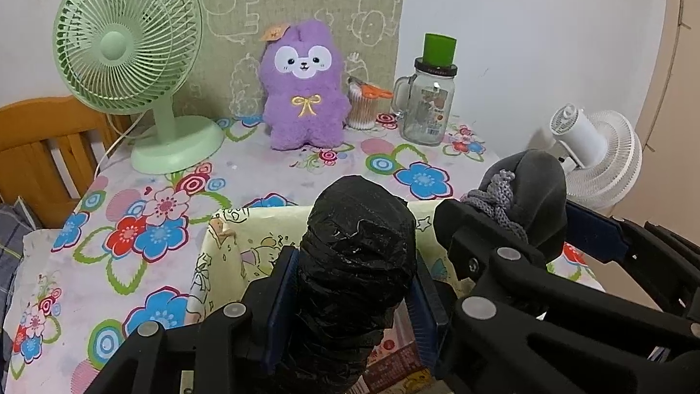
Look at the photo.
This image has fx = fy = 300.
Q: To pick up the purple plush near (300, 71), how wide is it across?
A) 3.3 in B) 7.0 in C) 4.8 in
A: C
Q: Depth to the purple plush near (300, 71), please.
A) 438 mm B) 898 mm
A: A
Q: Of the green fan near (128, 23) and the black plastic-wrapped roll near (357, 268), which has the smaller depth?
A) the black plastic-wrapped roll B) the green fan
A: A
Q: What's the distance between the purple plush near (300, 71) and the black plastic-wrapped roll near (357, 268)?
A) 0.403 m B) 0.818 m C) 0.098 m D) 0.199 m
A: A
